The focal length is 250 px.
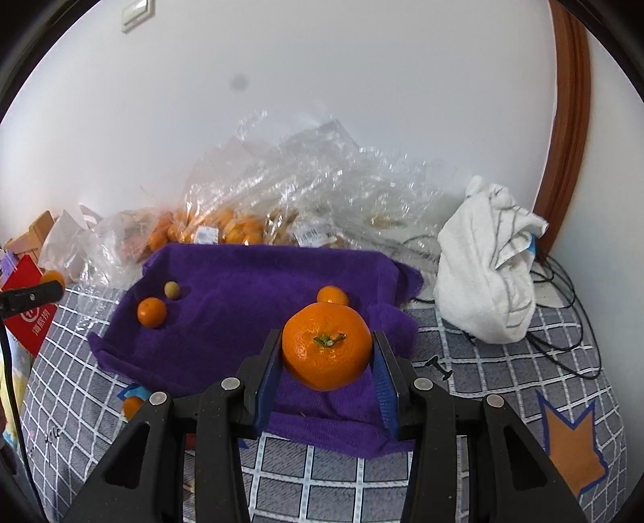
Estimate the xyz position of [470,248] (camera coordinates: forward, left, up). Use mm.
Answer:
(237, -156, 28)

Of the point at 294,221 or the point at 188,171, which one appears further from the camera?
the point at 188,171

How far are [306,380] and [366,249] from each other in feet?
0.800

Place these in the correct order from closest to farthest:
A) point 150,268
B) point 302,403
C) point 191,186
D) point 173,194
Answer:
point 302,403, point 150,268, point 191,186, point 173,194

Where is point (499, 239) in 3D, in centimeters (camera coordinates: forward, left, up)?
(22.7, -19.2, 3.8)

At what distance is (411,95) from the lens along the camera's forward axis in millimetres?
297

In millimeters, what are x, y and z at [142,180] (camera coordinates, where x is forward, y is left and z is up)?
(411, 410, 208)

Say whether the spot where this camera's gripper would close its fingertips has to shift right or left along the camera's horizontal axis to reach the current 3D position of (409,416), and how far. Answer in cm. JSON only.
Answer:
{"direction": "right", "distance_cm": 2.4}

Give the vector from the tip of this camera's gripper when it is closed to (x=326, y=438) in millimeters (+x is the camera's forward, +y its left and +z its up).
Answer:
(34, 1, -91)

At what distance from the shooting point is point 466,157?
0.351m

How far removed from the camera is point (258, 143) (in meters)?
0.347

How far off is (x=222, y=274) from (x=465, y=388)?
329 mm

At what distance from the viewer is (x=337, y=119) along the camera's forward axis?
33.8cm

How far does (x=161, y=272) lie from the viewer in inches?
12.29

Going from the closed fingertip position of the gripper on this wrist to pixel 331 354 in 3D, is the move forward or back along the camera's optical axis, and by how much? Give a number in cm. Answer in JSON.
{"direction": "back", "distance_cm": 3.1}

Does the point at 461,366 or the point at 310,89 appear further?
the point at 310,89

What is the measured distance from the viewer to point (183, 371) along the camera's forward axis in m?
0.220

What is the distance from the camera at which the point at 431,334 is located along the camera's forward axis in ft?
0.797

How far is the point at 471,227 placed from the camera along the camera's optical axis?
0.817 ft

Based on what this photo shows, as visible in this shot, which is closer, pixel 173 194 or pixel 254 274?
pixel 254 274

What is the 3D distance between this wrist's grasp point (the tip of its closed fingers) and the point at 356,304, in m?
0.155

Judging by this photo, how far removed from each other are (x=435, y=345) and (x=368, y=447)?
0.127 metres

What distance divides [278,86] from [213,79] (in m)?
0.119

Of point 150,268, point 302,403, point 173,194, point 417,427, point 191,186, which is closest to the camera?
point 417,427

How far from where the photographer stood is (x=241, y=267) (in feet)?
1.075

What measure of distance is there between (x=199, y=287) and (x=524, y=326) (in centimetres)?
41.7

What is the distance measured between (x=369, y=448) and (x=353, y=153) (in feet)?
1.149
